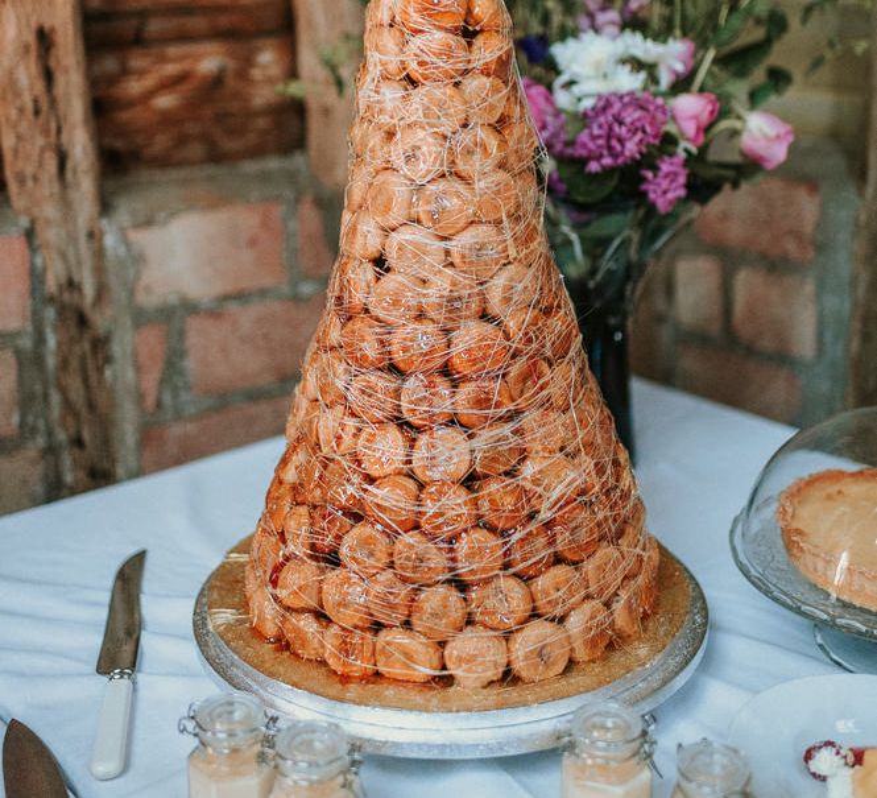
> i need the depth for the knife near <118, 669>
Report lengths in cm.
about 140.5 centimeters
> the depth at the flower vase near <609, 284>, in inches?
about 68.9 inches
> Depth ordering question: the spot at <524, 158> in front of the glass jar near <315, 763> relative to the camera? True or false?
false
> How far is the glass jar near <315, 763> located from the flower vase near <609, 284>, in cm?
about 75.4 centimeters
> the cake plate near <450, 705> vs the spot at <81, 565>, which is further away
the spot at <81, 565>
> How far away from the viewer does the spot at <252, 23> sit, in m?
about 2.173 meters
